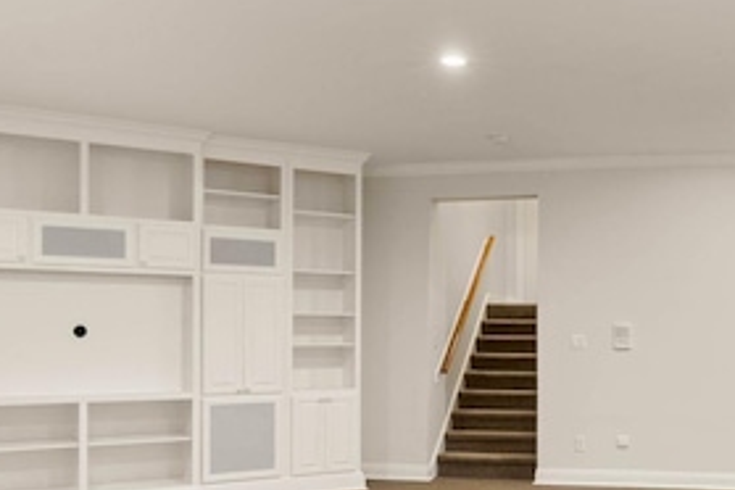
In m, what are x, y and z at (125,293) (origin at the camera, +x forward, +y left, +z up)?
(6.87, 1.73, -0.38)

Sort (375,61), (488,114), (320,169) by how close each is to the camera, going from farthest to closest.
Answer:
(320,169), (488,114), (375,61)

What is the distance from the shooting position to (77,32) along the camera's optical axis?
4785 mm

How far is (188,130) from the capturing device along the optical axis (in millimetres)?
6892

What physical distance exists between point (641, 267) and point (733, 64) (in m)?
2.73

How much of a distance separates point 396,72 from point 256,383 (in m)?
2.88

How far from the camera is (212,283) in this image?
22.6 ft

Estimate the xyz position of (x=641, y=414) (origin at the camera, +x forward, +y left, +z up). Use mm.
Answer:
(7029, -2260, -1396)

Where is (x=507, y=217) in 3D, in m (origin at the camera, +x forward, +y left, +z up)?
(11.76, -1.87, 0.36)

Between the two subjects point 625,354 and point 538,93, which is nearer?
point 538,93

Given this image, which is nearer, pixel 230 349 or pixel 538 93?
pixel 538 93

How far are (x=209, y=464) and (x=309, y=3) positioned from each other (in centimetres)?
380

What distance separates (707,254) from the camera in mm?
6990

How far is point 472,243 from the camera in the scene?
412 inches

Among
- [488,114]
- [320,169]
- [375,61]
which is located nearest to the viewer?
[375,61]

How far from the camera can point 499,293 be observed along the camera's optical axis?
37.5 feet

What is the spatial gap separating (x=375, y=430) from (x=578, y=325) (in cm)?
202

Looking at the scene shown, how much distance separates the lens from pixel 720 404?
681 cm

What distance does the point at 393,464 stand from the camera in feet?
25.4

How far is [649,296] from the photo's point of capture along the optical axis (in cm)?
711

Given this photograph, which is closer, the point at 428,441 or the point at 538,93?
the point at 538,93

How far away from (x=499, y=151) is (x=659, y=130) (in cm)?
142

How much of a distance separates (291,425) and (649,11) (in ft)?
14.2
